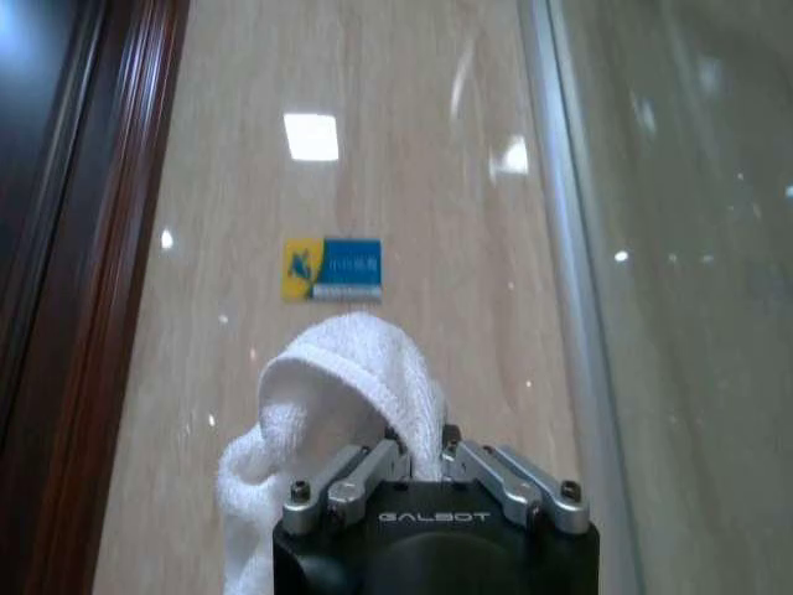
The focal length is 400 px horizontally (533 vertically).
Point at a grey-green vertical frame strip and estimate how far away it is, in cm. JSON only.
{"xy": [543, 46], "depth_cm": 63.6}
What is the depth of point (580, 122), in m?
0.59
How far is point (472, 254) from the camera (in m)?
0.53
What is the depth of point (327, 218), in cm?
53.1
